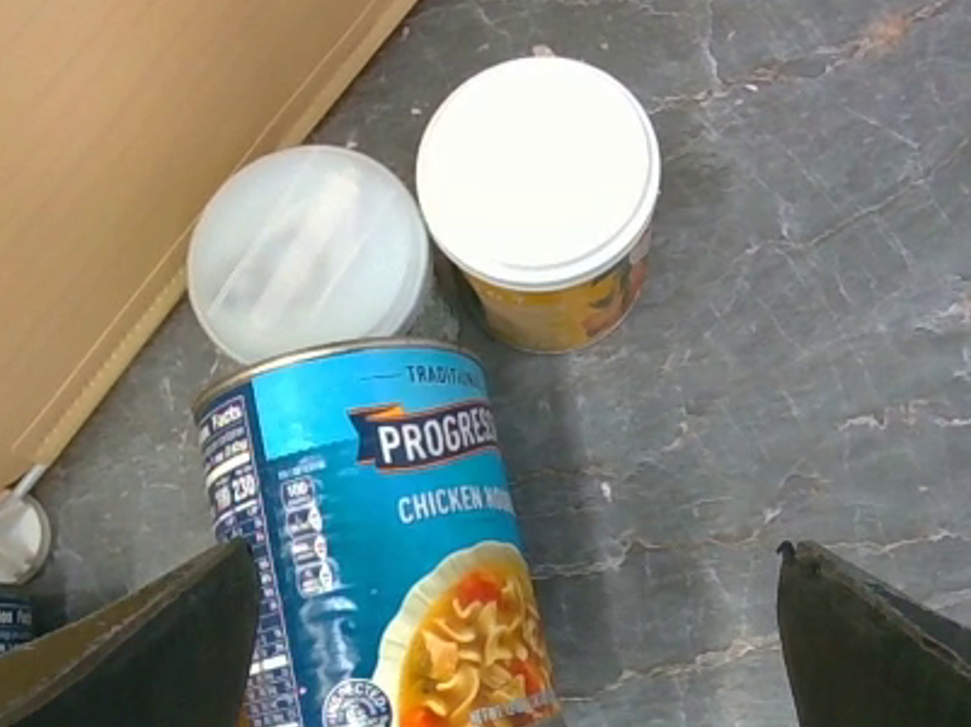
Which direction would be a mistaken instruction for sliding from the blue soup can at [349, 454] over to the white-lidded can at [538, 156] in this image, left or right?
a: left b: right
a
Suppose the camera faces due south. Is the blue soup can at [349, 454] on the west or east side of the white-lidded can at [538, 156]?
a: west b: east
b
